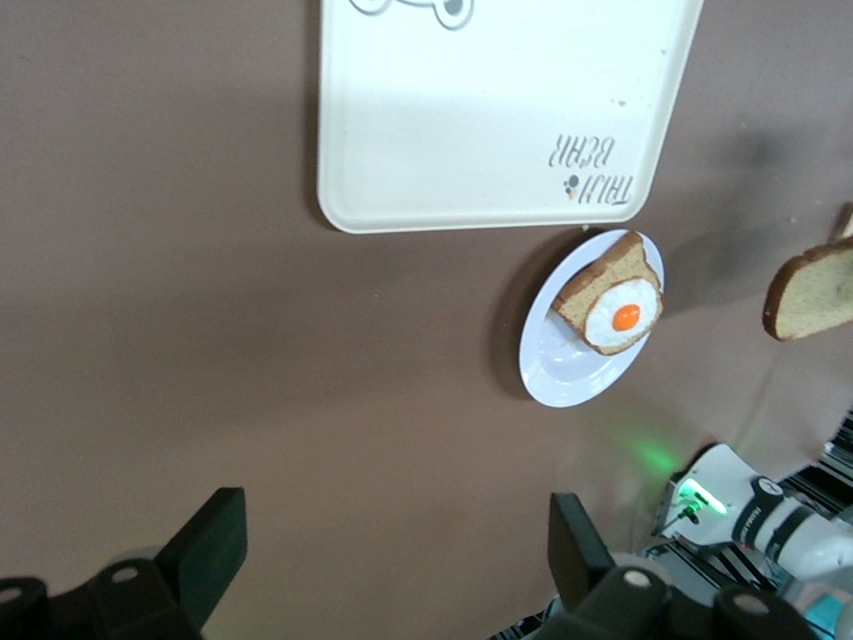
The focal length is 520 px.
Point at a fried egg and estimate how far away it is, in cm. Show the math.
Pixel: (623, 314)
Opposite edges: (585, 339), (657, 289)
Size in pixels = √((657 − 585)² + (339 − 289)²) = 88 px
Physical size ≈ 10.2 cm
Depth = focal length × physical size / size in pixels = 520 × 10.2 / 88 = 60.3 cm
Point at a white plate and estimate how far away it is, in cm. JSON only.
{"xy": [472, 112], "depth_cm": 43.1}
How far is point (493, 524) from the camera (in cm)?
71.4
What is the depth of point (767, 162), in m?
0.69
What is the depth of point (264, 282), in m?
0.40
